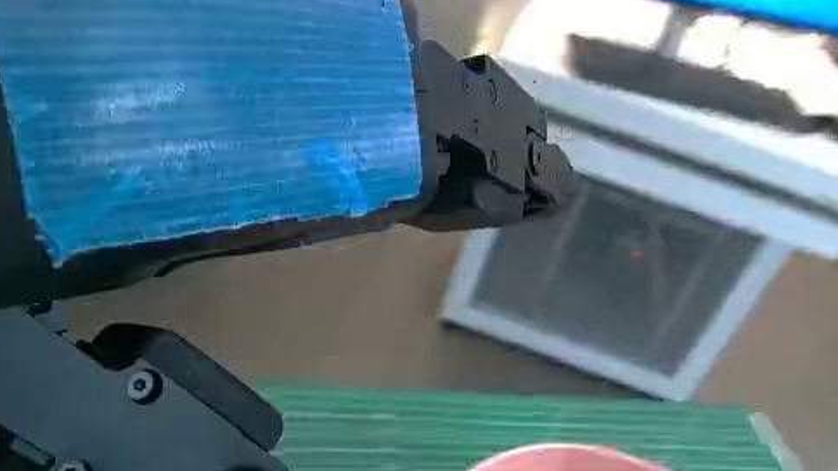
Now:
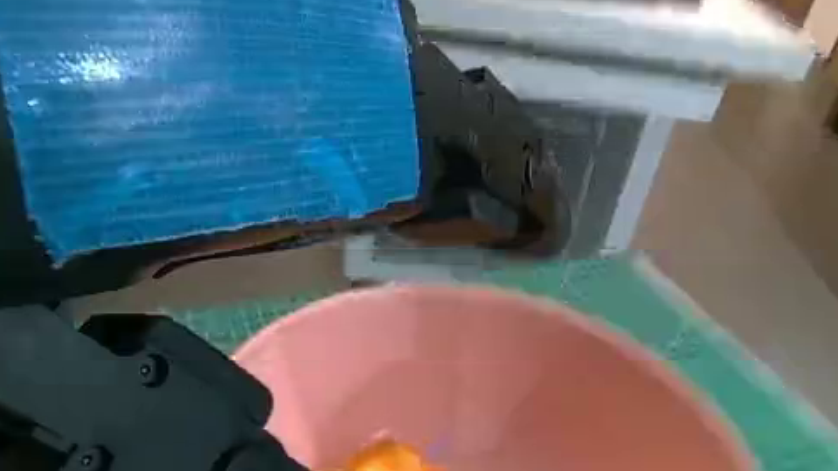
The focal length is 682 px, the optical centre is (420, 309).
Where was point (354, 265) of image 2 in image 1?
[449, 309]
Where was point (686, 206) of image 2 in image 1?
[782, 311]
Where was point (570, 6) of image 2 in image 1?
[720, 125]
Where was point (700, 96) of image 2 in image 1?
[830, 233]
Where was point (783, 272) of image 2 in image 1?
out of view
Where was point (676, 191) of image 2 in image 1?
[774, 293]
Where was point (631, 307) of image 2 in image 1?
[744, 461]
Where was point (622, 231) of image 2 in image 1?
[718, 332]
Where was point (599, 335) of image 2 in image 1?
out of view
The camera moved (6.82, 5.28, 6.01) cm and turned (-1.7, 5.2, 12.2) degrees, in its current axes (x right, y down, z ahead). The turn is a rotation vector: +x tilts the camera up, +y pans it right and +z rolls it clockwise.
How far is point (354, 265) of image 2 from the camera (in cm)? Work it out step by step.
Same point in image 1: (449, 309)
Lens distortion: small
With the camera's turn undone = (449, 309) rotated by (1.7, -5.2, -12.2) degrees = (385, 289)
Parallax in x = 385 - 354 = 31 px
Pixels from centre = 385 - 420 = -35 px
Depth = (focal length · move right - pixels from centre · move ahead) / parallax = (682 · 6.82 - (-35) · 6.01) / 31 = (4651.24 - (-210.35)) / 31 = 4861.59 / 31 = 156.8 cm
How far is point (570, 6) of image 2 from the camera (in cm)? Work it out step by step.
Same point in image 1: (720, 125)
Lens distortion: small
With the camera's turn undone = (720, 125) rotated by (1.7, -5.2, -12.2) degrees = (606, 58)
Parallax in y = 58 - 6 = 52 px
Pixels from centre = 58 - 309 = -251 px
Depth = (focal length · move down - pixels from centre · move ahead) / parallax = (682 · 5.28 - (-251) · 6.01) / 52 = (3600.96 - (-1508.51)) / 52 = 5109.47 / 52 = 98.3 cm
